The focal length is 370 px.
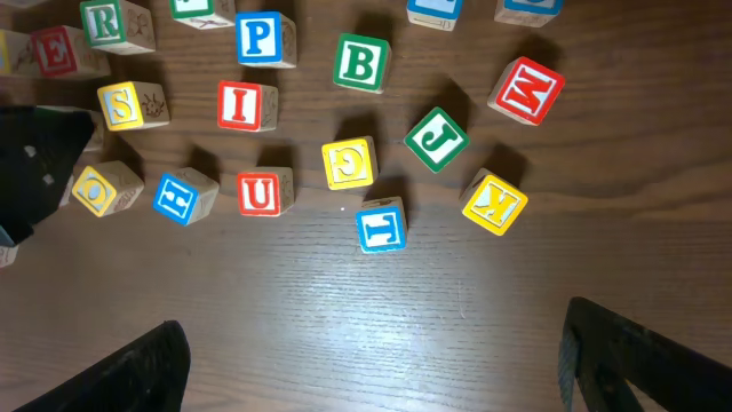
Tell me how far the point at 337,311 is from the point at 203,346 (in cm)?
13.4

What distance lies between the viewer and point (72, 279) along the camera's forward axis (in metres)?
0.339

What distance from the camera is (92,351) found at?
1.169 ft

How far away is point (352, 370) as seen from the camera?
1.028 ft

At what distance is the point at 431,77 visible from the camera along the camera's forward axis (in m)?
0.249

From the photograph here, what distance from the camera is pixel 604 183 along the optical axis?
24.7 cm

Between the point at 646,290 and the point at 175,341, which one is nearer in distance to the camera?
the point at 175,341

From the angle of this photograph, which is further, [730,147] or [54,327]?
[54,327]

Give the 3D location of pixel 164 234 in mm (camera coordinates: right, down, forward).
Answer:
(-167, 25, 312)

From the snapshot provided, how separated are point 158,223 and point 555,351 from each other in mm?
334

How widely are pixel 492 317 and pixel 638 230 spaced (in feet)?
0.384

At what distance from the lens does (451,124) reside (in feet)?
0.739

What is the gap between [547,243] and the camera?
263mm

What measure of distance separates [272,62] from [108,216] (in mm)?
208

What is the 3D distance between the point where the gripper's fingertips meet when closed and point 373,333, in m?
0.219

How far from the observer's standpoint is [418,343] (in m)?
0.298

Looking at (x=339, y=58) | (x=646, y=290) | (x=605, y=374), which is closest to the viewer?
(x=605, y=374)

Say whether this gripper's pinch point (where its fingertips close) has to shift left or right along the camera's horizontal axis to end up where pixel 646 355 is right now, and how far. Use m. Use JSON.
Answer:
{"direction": "right", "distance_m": 0.052}

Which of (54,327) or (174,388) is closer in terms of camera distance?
(174,388)

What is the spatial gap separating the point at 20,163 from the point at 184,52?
12.6 centimetres

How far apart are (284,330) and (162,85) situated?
0.218m

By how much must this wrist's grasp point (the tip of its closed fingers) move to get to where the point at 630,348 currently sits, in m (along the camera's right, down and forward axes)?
(0.052, -0.007, -0.025)

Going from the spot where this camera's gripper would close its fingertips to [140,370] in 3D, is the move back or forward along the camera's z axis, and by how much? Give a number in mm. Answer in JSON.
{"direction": "back", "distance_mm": 18}

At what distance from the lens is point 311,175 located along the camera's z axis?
27.9 centimetres

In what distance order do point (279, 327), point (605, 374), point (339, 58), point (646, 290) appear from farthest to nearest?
point (279, 327) > point (646, 290) > point (339, 58) > point (605, 374)

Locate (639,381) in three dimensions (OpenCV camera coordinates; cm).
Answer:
(5.2, 3.3, 6.9)

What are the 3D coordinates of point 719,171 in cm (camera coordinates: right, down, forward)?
(22.8, -2.1, 23.5)
